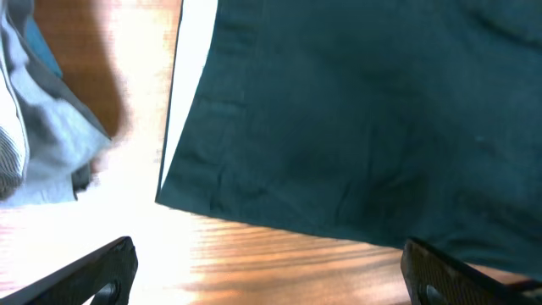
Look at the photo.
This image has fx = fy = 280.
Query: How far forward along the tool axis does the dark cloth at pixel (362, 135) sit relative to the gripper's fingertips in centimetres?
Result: 20.9
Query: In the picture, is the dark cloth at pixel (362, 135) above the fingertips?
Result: yes
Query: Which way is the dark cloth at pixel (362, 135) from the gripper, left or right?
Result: right
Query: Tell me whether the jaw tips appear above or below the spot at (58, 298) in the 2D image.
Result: above
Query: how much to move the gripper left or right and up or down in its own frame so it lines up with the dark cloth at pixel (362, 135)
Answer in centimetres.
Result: 10.0 right / 4.4 down
